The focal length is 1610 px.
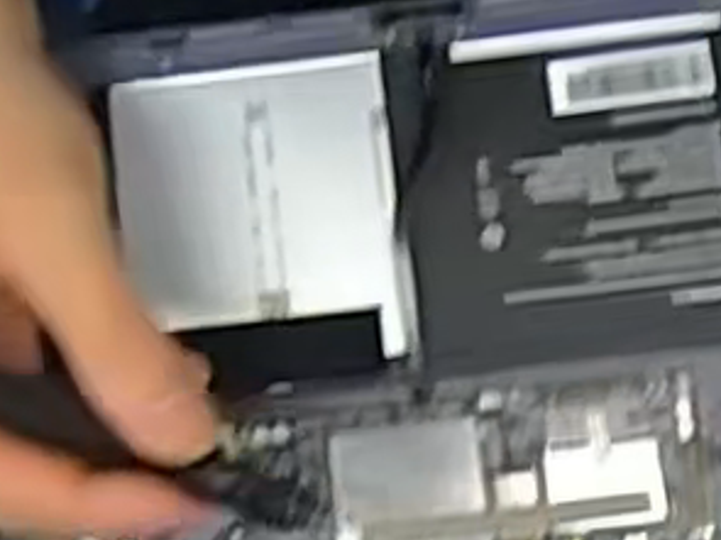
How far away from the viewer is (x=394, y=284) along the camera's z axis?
0.424m

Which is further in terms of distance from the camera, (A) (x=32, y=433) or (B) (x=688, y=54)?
(B) (x=688, y=54)

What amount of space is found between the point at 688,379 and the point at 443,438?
0.214 feet

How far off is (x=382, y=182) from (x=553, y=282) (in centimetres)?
5.3

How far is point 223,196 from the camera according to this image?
1.420ft

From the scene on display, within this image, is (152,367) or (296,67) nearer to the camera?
(152,367)

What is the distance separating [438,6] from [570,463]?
0.130 metres

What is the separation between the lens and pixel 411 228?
0.424m

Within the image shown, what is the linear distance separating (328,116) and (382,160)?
1.9cm

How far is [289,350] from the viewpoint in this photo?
1.382 feet

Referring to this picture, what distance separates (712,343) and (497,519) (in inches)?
2.85

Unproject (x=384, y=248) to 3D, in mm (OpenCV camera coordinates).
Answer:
(7, -6, 427)

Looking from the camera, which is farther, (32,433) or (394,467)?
(394,467)

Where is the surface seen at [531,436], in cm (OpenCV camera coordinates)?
(4.4, 4.3, 41.2)

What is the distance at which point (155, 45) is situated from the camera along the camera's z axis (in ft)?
1.457

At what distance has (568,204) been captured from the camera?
16.75 inches

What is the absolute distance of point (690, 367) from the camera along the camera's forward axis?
0.413m

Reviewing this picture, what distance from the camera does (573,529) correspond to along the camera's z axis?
406 mm

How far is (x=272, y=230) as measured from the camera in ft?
1.410

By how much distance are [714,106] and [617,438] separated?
94 mm

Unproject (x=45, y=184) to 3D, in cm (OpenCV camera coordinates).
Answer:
(-7.0, -1.9, 36.3)
